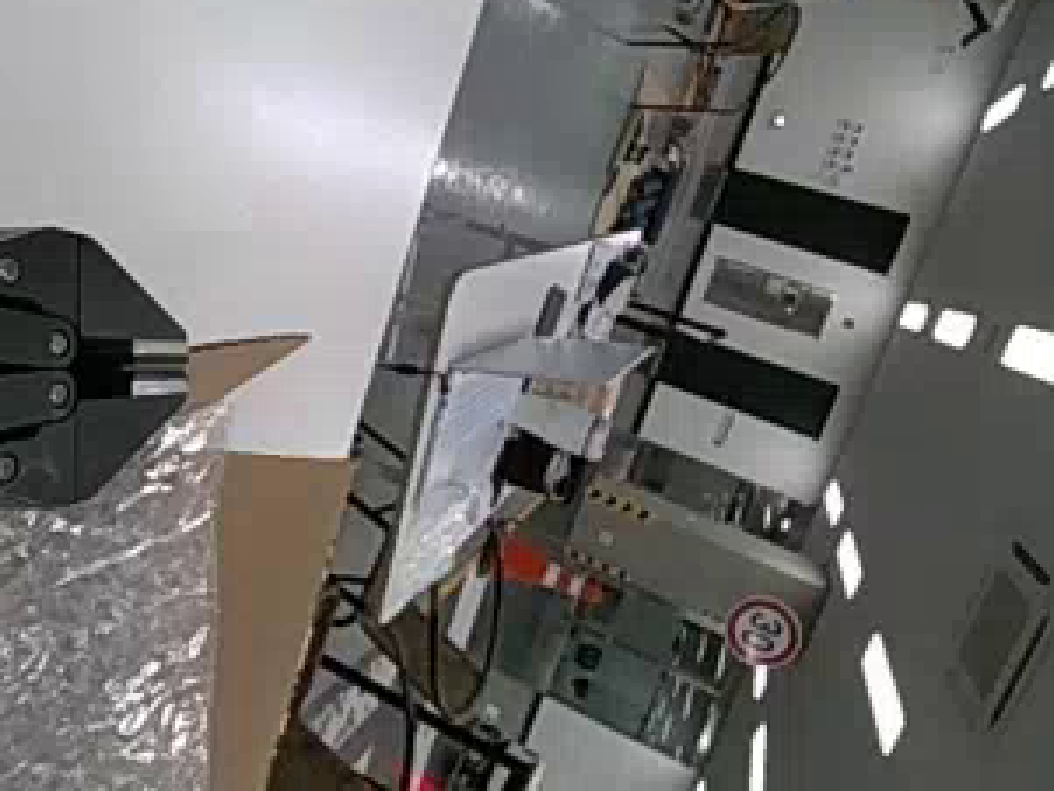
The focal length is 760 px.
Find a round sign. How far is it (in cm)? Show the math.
Location: (765, 635)
Edge pixels: (730, 631), (800, 631)
Span in the image = 800 - 730 = 70 px
Actual span ≈ 41.2 cm
Distance from the camera = focal length × actual span / span in the image = 760 × 41.2 / 70 = 447.3 cm
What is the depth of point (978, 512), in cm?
456.4
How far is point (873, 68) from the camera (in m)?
9.024
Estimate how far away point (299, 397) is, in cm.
53.4
